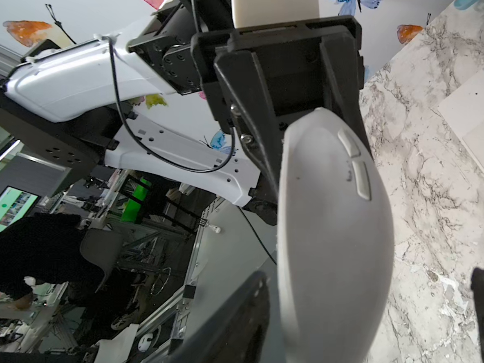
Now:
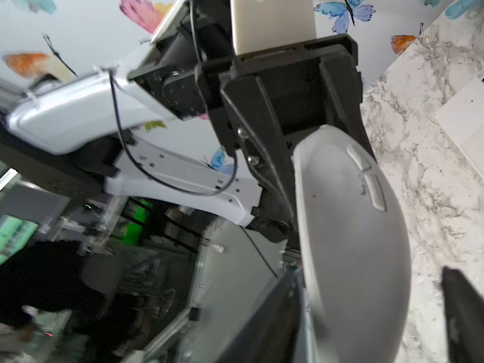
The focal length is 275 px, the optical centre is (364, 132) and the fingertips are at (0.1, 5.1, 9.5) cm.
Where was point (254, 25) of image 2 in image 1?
out of view
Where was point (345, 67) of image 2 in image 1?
[346, 49]
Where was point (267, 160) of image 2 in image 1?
[257, 139]
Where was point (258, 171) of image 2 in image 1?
[250, 150]
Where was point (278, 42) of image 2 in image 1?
[279, 18]
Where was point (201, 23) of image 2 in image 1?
out of view
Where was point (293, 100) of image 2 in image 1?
[291, 80]
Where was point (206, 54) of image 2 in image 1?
[207, 28]
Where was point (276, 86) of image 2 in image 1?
[273, 63]
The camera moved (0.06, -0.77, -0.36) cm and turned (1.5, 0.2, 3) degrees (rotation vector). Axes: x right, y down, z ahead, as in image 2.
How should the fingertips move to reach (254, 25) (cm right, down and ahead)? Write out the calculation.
In image 1: out of view, so can't triangulate
Depth ≈ 15.3 cm
Right of the camera ≈ -6.1 cm
Down from the camera ≈ -5.6 cm
From the fingertips = (right, down, depth) − fingertips = (-6.1, -5.6, 15.3) − (0.1, 5.1, 9.5) = (-6.2, -10.7, 5.8) cm
Would the fingertips close on that exact spot? no
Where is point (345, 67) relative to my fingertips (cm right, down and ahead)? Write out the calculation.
In image 1: (346, 49)
Lens distortion: small
Without the rotation = (346, 49) rotated by (-1.5, -0.2, -3) degrees = (341, 58)
Parallax in y = 58 − 67 = -9 px, too small to triangulate
Depth ≈ 16.0 cm
Right of the camera ≈ -1.1 cm
Down from the camera ≈ -3.5 cm
From the fingertips = (right, down, depth) − fingertips = (-1.1, -3.5, 16.0) − (0.1, 5.1, 9.5) = (-1.2, -8.6, 6.5) cm
Would the fingertips close on that exact spot? no
